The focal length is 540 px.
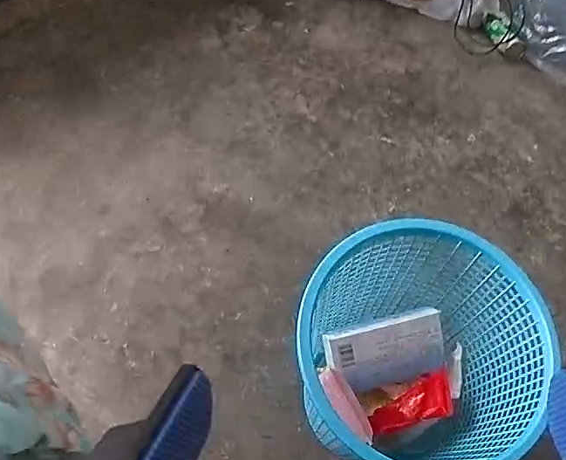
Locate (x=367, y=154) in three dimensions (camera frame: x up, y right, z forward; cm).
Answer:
(11.8, 13.1, 83.1)

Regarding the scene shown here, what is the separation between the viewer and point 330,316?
22.50 inches

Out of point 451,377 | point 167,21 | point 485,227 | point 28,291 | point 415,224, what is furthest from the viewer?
point 167,21

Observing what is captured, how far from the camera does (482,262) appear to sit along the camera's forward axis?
1.703 ft

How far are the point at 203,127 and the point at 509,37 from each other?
672 mm

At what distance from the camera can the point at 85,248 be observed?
2.251 feet

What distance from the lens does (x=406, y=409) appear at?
0.55 metres

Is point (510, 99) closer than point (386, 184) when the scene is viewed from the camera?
No

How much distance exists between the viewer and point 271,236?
73.3 centimetres

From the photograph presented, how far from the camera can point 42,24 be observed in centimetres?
88.8

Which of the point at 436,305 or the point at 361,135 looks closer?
the point at 436,305

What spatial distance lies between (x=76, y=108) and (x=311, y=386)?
608 mm

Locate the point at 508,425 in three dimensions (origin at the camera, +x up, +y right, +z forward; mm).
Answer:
(-193, 215, 467)

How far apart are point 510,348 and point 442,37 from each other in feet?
2.42

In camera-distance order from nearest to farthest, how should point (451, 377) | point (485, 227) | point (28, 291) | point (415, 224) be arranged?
point (415, 224) < point (451, 377) < point (28, 291) < point (485, 227)

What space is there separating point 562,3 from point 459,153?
0.44 metres

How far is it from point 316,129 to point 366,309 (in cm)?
33.9

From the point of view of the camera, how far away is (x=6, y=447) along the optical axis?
0.15 metres

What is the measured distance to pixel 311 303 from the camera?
45.3cm

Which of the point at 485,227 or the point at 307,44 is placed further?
the point at 307,44

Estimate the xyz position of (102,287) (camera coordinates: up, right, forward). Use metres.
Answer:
(-0.072, -0.235, 0.663)

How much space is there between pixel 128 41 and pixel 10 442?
2.802ft

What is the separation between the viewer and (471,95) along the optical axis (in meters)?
0.95
